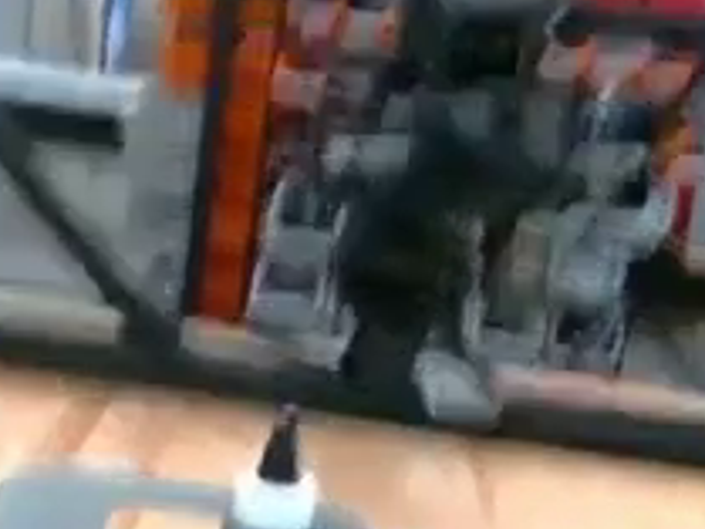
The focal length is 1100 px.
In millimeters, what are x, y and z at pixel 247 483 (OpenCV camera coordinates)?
(-36, 75, 365)

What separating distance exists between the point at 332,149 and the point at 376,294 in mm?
182

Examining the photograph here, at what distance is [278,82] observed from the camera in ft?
8.119

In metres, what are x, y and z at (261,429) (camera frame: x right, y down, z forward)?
(-0.058, 0.106, 0.690)

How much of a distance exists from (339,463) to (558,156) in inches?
9.13

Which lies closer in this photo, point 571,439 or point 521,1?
point 521,1

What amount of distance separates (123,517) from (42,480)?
3.8 cm

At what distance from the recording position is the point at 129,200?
2801 millimetres

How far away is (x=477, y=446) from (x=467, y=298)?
0.098 meters

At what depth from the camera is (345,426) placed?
0.721 m

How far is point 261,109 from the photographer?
250.9 cm

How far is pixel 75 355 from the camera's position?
724 millimetres

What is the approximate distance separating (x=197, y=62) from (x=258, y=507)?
2331mm

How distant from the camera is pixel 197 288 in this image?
267.1cm

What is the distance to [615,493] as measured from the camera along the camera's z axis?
677 mm

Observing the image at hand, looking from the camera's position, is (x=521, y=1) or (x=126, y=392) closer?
(x=521, y=1)

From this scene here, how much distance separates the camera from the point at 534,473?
2.258ft

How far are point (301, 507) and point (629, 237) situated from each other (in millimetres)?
1981

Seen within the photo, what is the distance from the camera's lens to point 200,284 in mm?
2661

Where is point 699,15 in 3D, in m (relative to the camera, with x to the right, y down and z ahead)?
(0.665, -0.473, 2.225)
